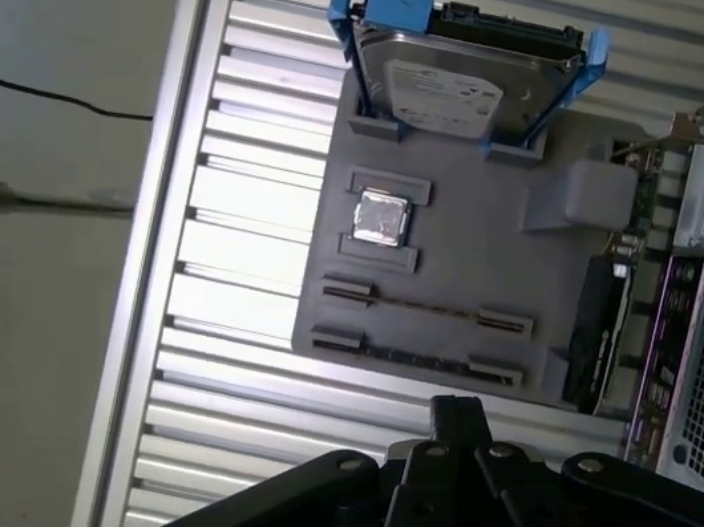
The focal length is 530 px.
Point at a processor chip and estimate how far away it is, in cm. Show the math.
Pixel: (381, 213)
Edge pixels: (355, 212), (406, 223)
Size in pixels = sqrt((406 - 355)**2 + (223 - 212)**2) = 52 px
Physical size ~ 3.5 cm
Depth = focal length * physical size / size in pixels = 530 * 3.5 / 52 = 35.7 cm
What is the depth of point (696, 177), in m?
0.37
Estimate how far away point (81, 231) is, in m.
1.16
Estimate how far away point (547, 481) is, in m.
0.10
